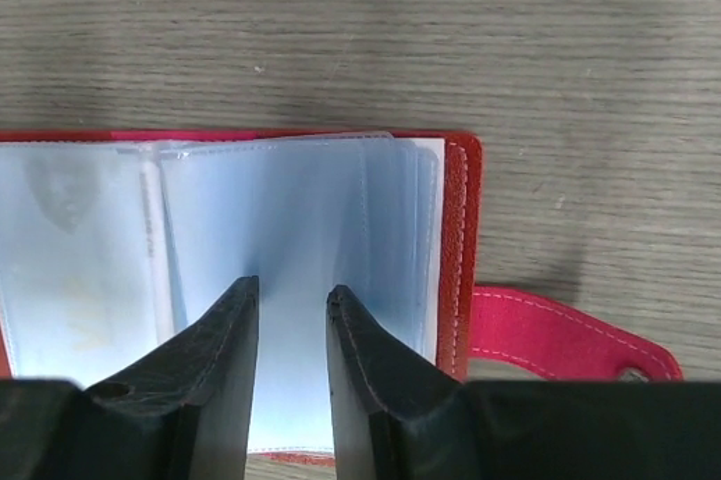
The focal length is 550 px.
left or right from the fingertips to the wallet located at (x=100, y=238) = left
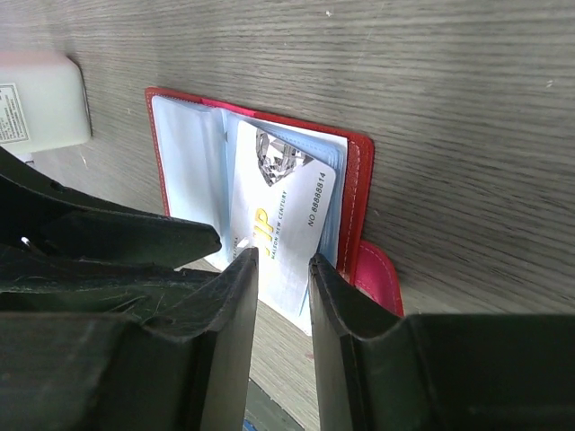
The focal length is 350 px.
left or right from the fingertips to the white bottle = left
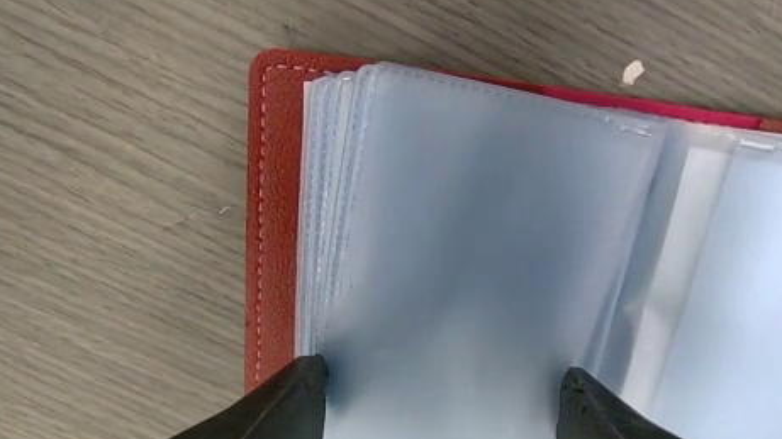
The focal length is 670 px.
left or right from the fingertips to the red cover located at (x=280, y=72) = left
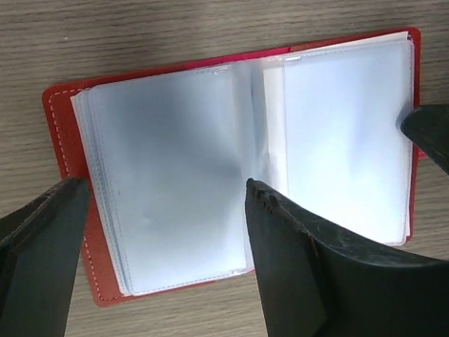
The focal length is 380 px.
left or right from the fingertips to the red cover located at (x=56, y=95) = left
